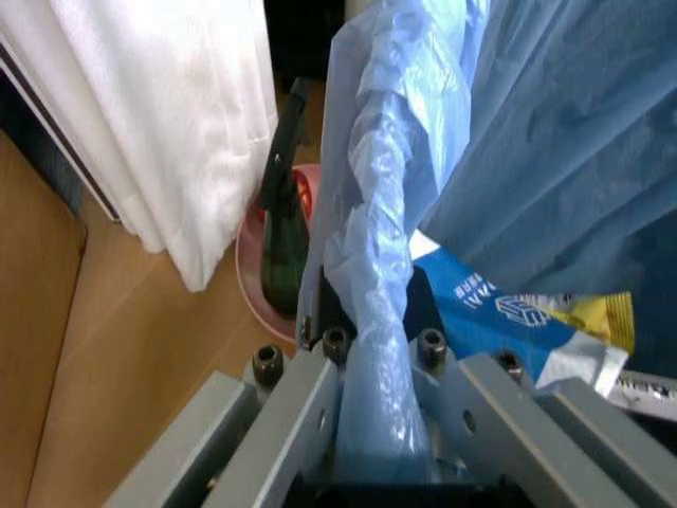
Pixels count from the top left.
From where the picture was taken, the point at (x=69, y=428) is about 0.406 m away.
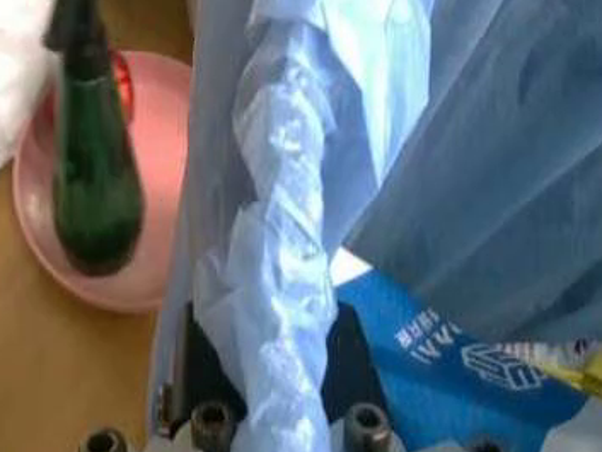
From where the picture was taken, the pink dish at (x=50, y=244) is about 0.449 m away.
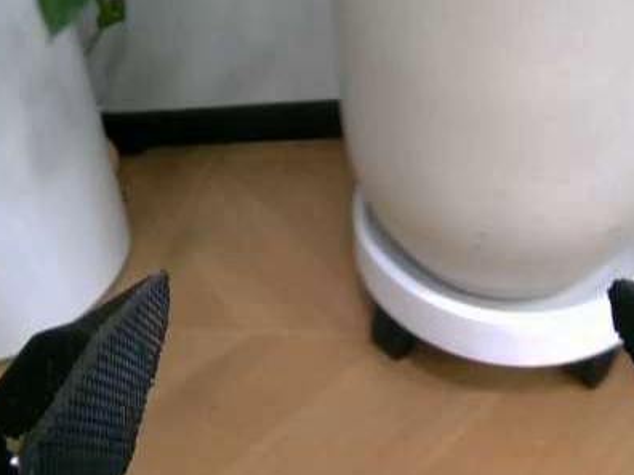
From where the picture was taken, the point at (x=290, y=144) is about 1.088 m away.
